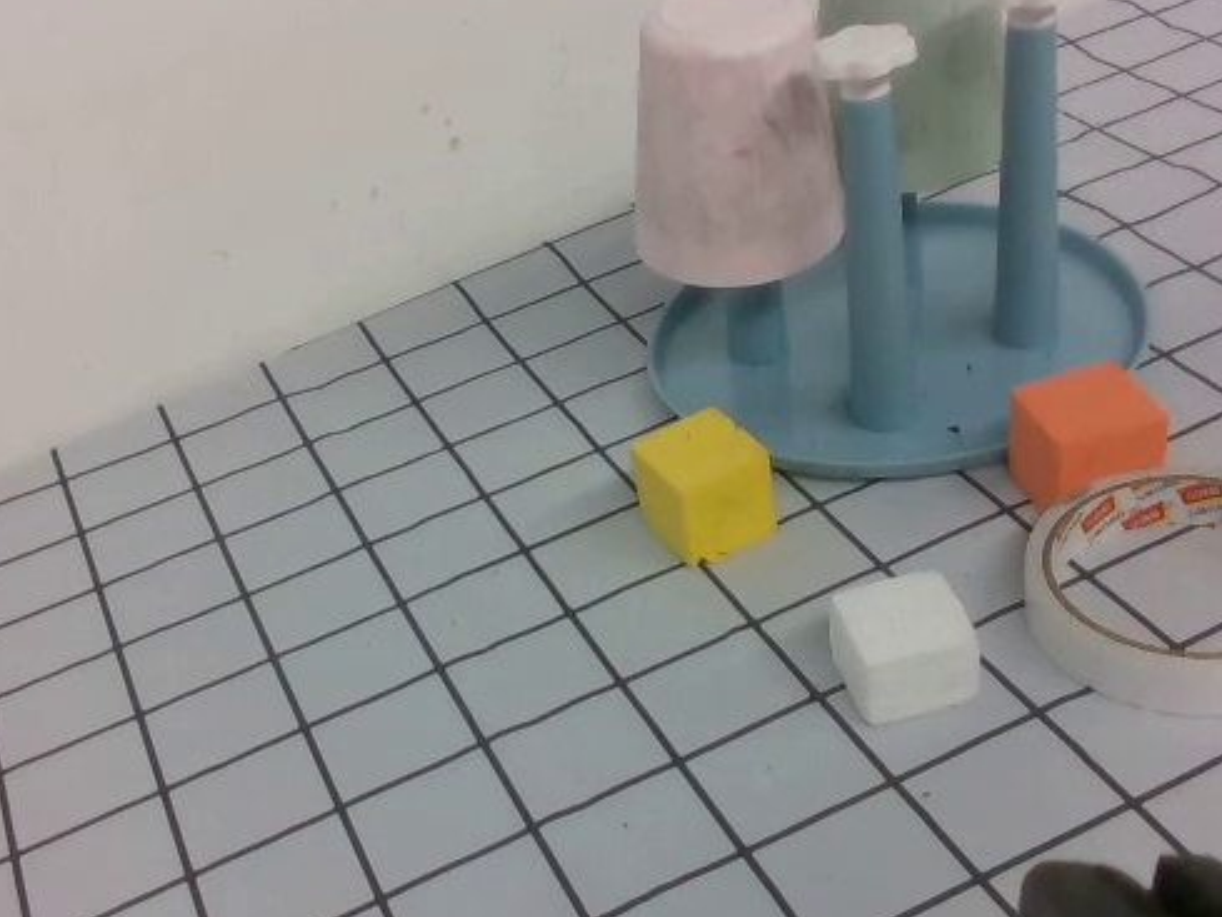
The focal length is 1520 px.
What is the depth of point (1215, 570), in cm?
47.1
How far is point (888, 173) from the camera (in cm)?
49.6
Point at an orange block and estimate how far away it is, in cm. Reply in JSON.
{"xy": [1083, 426], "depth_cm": 48.1}
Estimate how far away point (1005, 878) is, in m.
0.399
